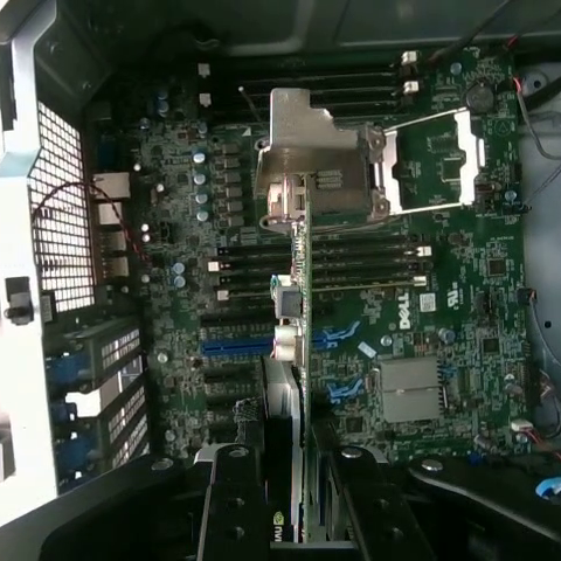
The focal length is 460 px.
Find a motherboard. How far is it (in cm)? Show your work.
Pixel: (413, 316)
Opposite edges: (107, 274), (521, 247)
Size in pixels = sqrt((521 - 107)^2 + (274 - 247)^2) = 415 px
Actual size: about 30.2 cm
Depth = focal length * actual size / size in pixels = 460 * 30.2 / 415 = 33.5 cm
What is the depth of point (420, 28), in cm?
30.7
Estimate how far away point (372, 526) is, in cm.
7.8
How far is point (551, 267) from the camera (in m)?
0.355
